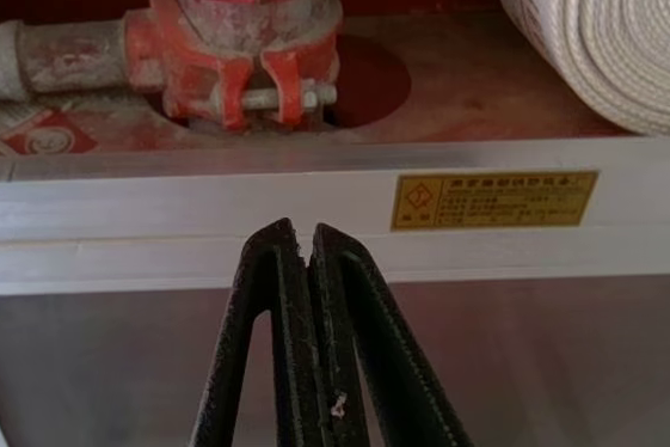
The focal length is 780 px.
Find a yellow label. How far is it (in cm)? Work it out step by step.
Location: (493, 198)
Edge pixels: (393, 202), (590, 199)
Apparent span = sqrt((590 - 393)^2 + (202 - 199)^2) = 197 px
Actual span ≈ 9.2 cm
Depth = focal length * actual span / apparent span = 780 * 9.2 / 197 = 36.4 cm
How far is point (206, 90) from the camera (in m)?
0.375
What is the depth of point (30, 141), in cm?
40.0
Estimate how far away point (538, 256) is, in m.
0.385
